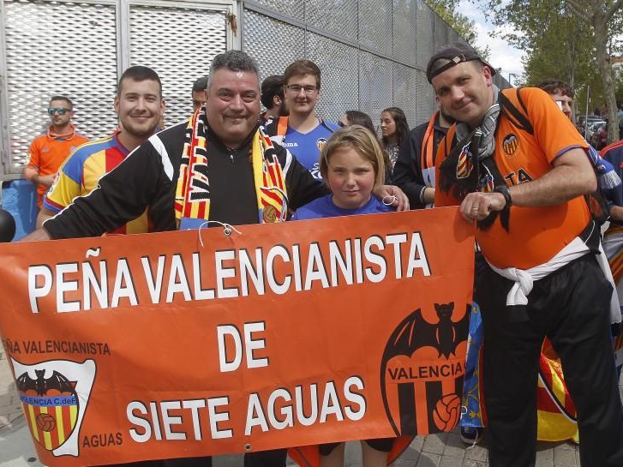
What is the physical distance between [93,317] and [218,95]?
100 centimetres

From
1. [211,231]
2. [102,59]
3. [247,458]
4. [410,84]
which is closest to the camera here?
[211,231]

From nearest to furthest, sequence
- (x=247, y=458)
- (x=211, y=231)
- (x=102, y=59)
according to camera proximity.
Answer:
1. (x=211, y=231)
2. (x=247, y=458)
3. (x=102, y=59)

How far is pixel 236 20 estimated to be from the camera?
22.1 ft

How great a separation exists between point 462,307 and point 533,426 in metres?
0.74

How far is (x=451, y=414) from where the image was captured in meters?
2.59

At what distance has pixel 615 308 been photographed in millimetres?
2666

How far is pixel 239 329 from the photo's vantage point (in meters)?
2.46

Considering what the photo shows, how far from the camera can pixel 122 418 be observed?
2.48 meters

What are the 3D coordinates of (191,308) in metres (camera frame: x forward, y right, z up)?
(2.45, -0.47, -0.30)

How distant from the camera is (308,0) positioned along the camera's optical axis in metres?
8.35

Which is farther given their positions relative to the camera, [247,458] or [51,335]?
[247,458]

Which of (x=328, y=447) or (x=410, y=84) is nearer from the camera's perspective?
(x=328, y=447)

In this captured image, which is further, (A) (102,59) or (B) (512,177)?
(A) (102,59)

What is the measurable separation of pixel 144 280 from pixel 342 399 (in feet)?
3.05

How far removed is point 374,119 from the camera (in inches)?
464

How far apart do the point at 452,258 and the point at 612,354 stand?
846mm

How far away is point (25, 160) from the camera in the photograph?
21.8 ft

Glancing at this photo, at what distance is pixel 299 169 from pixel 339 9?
24.2 ft

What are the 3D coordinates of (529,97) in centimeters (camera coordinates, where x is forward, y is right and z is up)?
(253, 91, 57)

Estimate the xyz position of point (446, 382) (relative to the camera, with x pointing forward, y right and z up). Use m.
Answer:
(2.58, 0.57, -0.63)

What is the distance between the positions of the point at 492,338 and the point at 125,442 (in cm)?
164

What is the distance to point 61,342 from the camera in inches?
95.8
